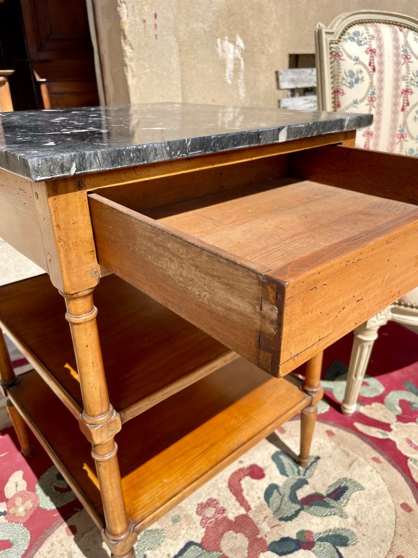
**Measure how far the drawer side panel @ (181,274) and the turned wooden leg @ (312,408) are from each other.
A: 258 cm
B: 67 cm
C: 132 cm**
B

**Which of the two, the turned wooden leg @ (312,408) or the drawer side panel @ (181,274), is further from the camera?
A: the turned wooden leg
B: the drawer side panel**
A

